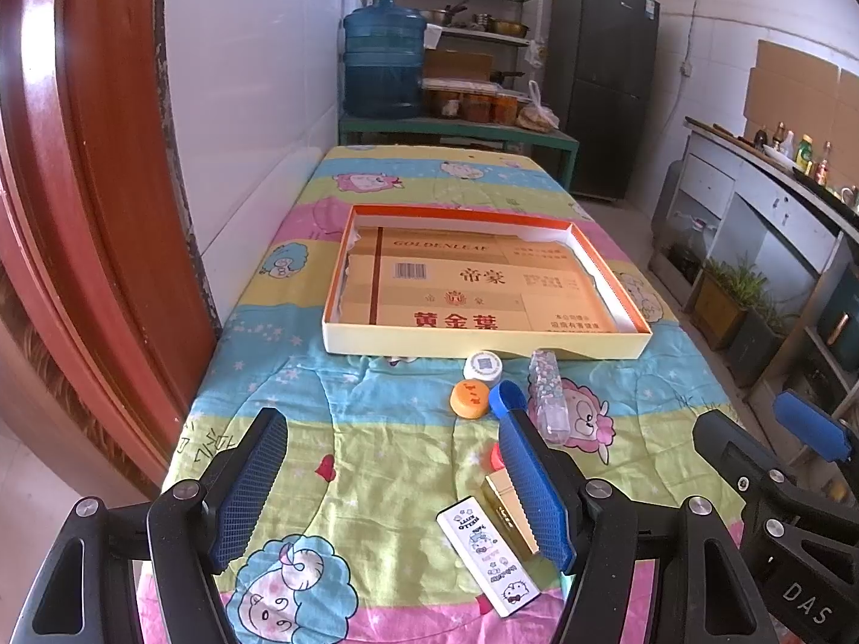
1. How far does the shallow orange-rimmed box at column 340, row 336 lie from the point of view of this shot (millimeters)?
290 mm.
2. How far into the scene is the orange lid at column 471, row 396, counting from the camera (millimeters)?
263 mm.
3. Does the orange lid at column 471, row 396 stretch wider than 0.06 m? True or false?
False.
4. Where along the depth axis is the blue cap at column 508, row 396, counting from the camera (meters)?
0.259 m.
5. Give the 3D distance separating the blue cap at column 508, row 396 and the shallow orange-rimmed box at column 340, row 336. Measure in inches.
5.3 in.
